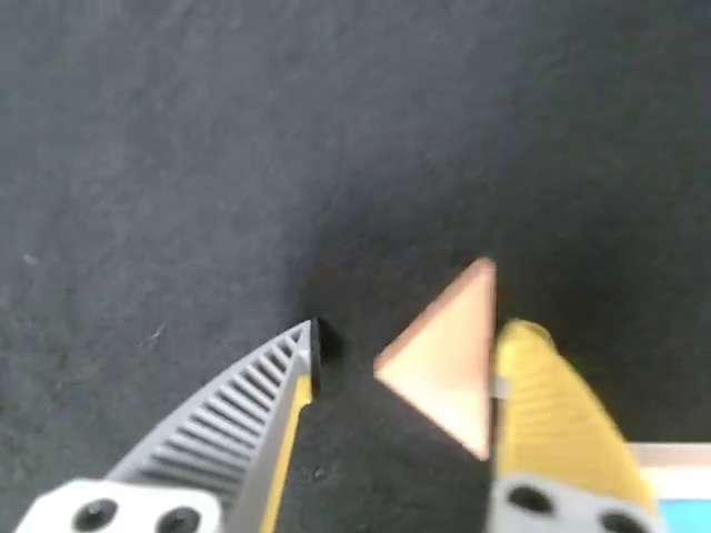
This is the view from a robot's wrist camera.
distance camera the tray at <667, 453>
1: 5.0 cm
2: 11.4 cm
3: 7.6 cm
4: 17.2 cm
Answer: 2
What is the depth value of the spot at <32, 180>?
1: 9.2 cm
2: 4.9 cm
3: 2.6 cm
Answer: 1
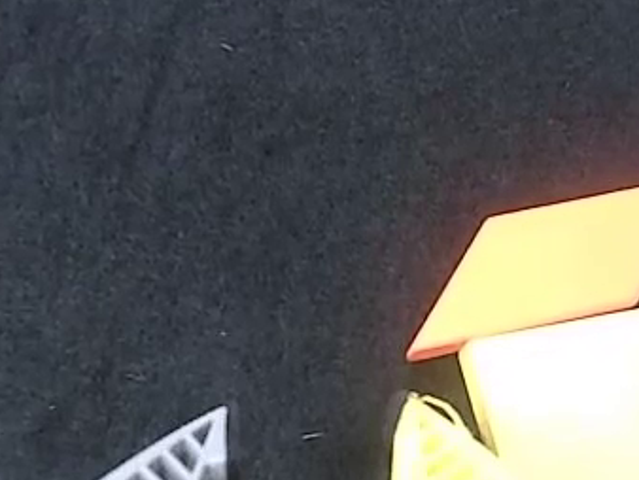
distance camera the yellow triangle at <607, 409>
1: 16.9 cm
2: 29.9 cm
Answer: 1
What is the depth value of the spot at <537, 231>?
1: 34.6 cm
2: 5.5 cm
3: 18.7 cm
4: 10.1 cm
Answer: 3
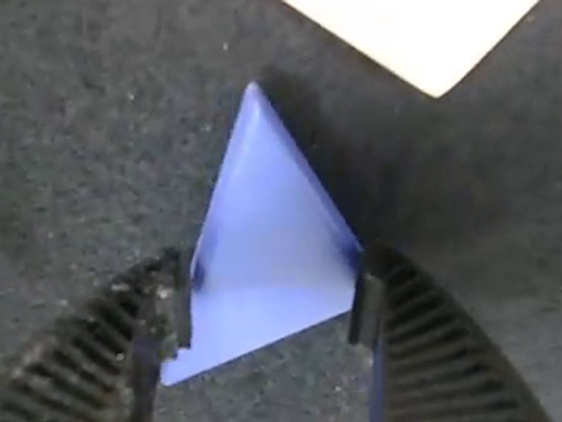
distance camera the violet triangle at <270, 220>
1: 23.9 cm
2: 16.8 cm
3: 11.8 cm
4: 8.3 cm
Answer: 3
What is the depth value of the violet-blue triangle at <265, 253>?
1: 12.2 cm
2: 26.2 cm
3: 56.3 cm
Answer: 1
